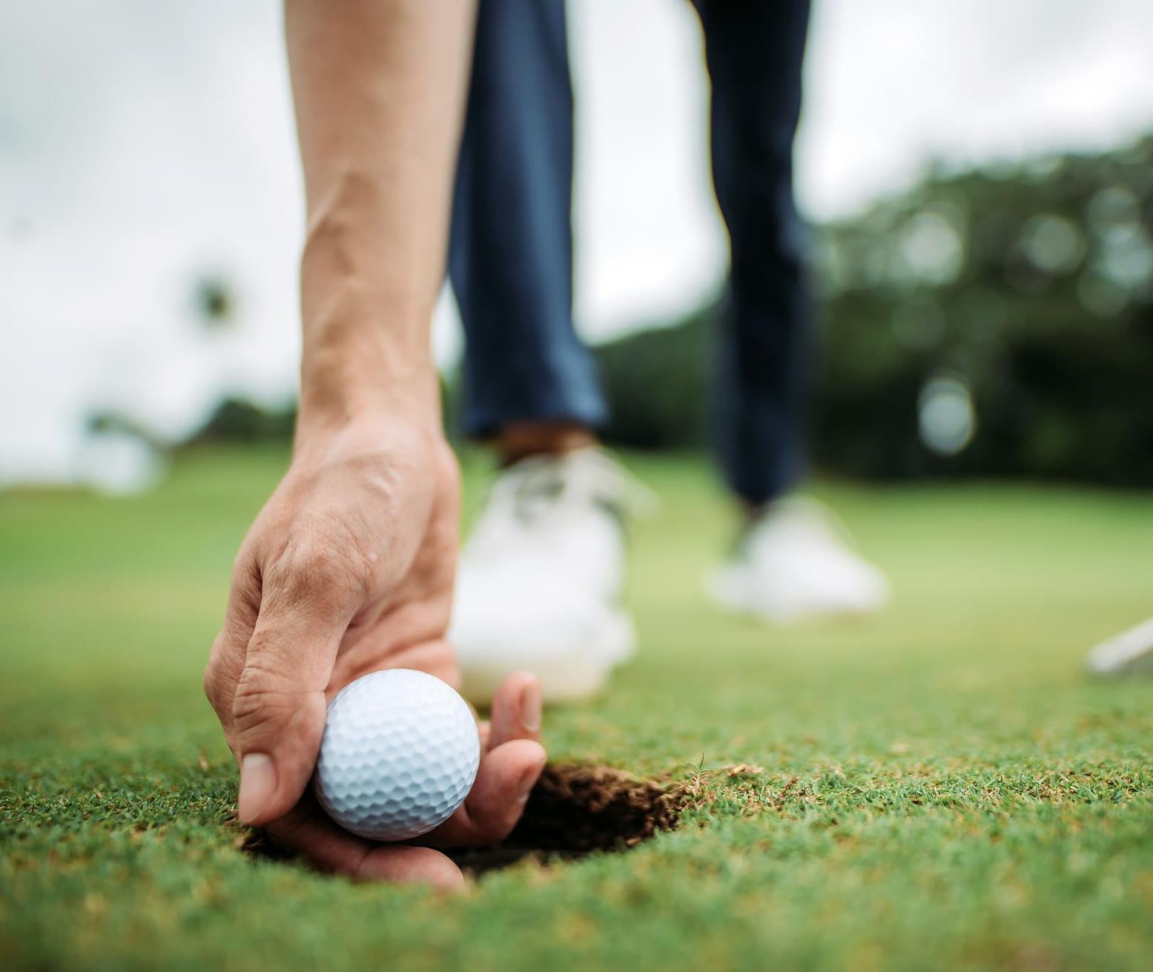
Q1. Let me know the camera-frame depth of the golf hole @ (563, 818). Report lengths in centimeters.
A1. 31.6 centimeters.

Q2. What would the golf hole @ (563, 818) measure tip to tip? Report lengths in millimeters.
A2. 113 millimeters.

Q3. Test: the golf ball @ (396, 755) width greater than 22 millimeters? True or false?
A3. True.

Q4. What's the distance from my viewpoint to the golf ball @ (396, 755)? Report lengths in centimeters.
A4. 27.6 centimeters.

